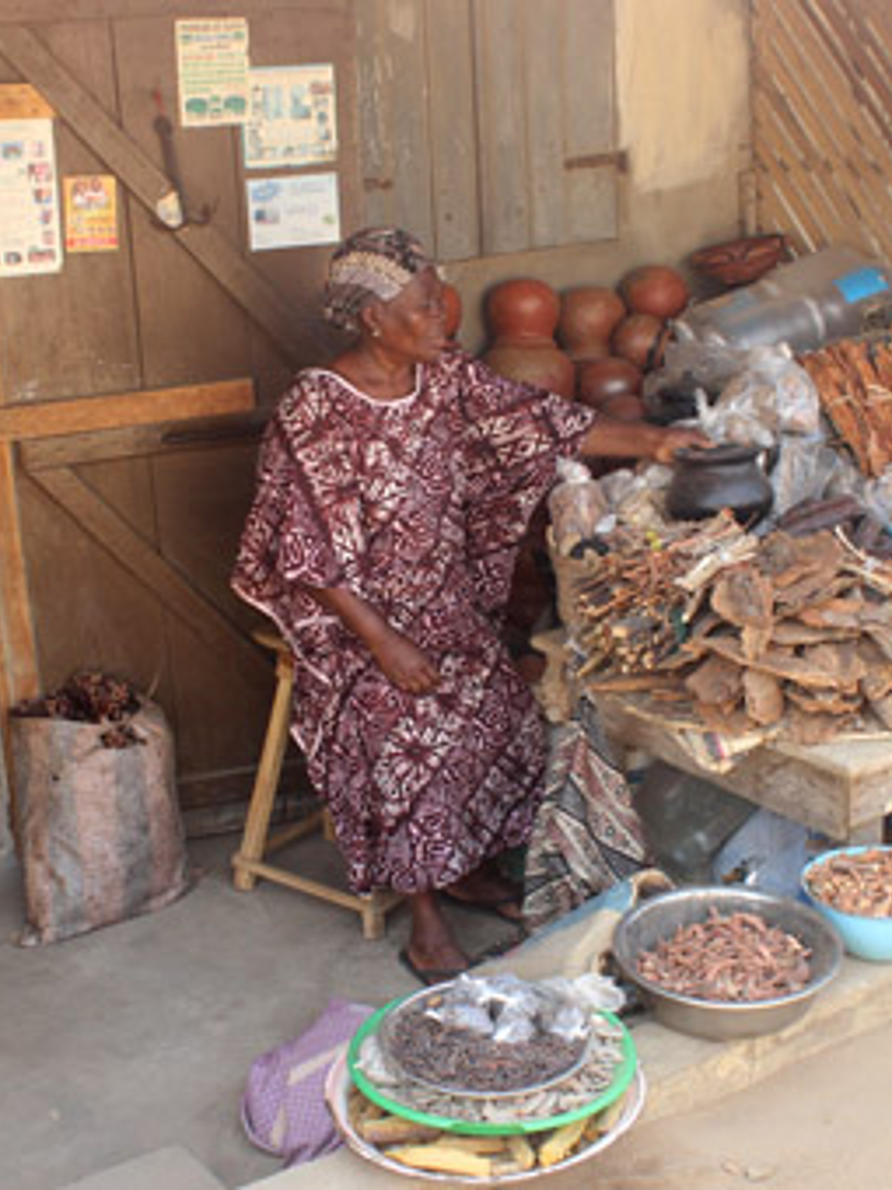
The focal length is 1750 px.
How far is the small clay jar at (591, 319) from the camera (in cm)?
549.2
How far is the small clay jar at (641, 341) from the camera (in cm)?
548.4
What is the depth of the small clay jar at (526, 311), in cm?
536.3
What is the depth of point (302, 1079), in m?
3.676
